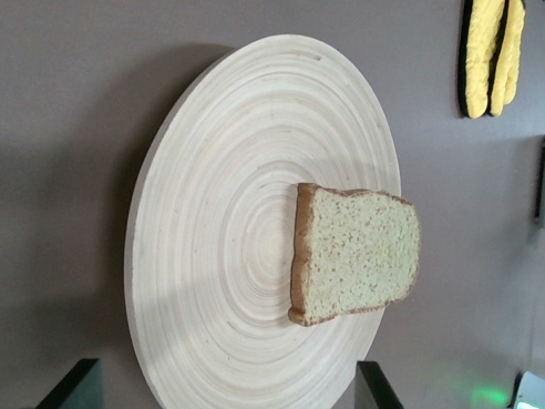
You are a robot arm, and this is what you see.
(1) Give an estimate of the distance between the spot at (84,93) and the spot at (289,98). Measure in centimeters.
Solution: 14.5 cm
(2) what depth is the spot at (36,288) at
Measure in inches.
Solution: 8.9 in
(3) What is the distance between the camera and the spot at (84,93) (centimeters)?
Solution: 24.0 cm
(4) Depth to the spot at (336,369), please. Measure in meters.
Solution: 0.390 m
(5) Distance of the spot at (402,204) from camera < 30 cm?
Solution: no
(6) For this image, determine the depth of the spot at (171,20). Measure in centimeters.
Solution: 27.9 cm
